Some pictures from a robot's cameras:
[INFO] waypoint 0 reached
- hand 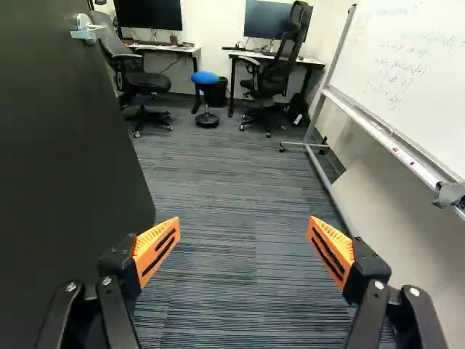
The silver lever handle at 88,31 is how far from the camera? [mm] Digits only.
459
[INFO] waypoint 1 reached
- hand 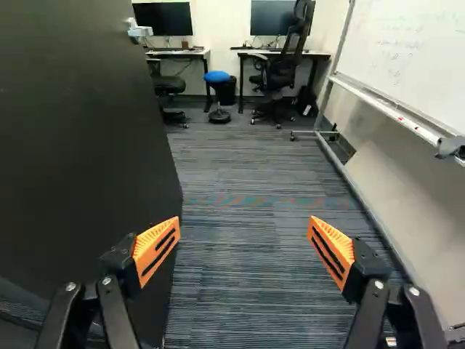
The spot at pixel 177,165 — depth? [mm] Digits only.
1671
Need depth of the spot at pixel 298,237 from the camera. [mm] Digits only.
1104
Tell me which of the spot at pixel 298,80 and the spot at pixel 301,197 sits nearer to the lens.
spot at pixel 301,197
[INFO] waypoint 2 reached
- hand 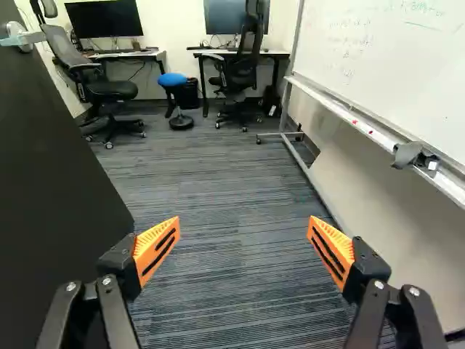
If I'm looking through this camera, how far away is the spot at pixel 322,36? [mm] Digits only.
1077
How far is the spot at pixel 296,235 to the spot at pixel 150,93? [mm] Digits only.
3083
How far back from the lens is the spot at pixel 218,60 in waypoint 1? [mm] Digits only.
2765
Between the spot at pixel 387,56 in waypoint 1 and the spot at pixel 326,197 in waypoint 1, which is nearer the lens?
spot at pixel 387,56 in waypoint 1
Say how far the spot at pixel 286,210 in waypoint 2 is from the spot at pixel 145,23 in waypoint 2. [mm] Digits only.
2974
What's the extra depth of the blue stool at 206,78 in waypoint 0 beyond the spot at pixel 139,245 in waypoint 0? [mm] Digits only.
1752
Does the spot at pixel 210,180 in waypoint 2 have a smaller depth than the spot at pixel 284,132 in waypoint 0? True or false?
True
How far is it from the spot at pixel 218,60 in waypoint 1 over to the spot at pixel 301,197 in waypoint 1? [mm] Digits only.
2640
